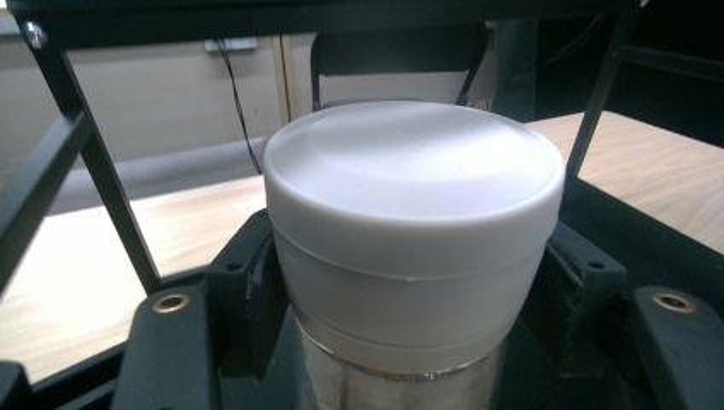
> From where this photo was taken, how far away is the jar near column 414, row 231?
~2 in
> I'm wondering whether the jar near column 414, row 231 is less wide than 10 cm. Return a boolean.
true
